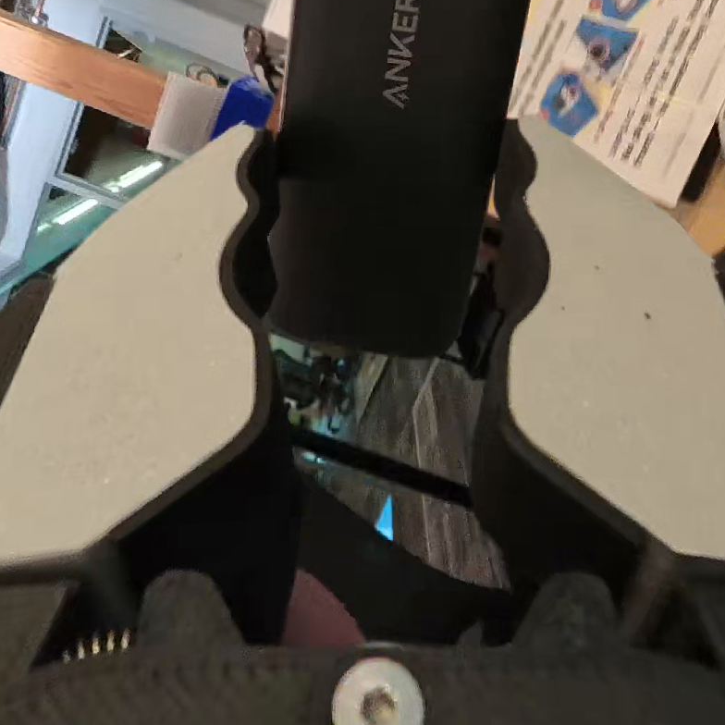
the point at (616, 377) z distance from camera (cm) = 7.9
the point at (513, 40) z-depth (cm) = 11.5
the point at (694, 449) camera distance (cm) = 7.3
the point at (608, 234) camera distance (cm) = 9.6
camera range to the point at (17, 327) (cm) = 8.6
